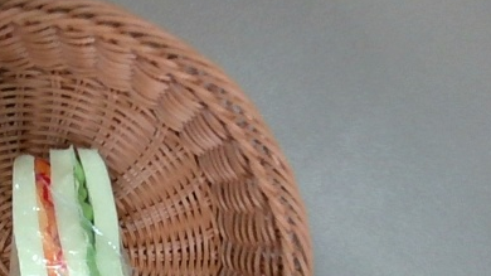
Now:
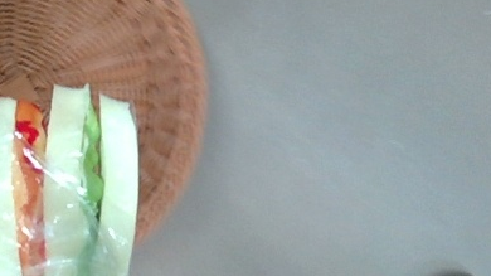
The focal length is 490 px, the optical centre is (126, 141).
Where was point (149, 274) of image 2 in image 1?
out of view
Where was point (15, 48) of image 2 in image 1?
hidden
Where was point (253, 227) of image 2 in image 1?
out of view
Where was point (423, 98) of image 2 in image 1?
out of view
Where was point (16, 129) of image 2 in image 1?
moved
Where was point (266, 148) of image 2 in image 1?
out of view
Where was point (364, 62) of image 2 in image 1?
out of view
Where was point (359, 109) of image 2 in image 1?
[486, 255]
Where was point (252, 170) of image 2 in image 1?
out of view
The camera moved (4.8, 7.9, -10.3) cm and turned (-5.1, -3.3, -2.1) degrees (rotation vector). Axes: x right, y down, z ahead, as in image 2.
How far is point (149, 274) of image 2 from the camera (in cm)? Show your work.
Match in image 1: out of view, so can't triangulate
Estimated depth ≈ 44.5 cm
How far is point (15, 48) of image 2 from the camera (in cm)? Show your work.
Match in image 1: hidden, so can't triangulate
Estimated depth ≈ 39.0 cm
